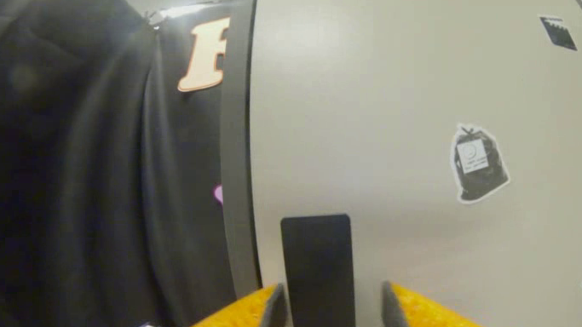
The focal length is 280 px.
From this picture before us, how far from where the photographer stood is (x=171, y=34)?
86.4cm

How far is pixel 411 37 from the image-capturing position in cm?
15.3

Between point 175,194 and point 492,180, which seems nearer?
point 492,180

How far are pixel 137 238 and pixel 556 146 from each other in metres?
0.941

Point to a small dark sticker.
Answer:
(559, 34)

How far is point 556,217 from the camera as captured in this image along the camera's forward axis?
0.419 feet

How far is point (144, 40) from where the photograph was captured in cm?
81.4

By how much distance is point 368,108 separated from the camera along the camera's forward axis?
0.501ft

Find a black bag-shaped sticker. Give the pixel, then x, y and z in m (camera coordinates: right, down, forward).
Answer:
[476,163], at (0.111, -0.001, 0.141)

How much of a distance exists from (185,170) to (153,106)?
0.276 m

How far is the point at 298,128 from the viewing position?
156 millimetres

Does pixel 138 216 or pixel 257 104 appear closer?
pixel 257 104

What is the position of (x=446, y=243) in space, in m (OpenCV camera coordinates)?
(0.090, 0.055, 0.140)

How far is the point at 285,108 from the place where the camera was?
0.516 feet

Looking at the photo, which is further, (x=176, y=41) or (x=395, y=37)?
(x=176, y=41)

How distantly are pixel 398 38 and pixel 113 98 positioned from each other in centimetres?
85.0

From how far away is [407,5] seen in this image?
0.511 feet

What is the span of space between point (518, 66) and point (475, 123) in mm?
73

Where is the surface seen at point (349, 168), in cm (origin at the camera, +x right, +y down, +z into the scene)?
(3.2, 0.3, 15.1)
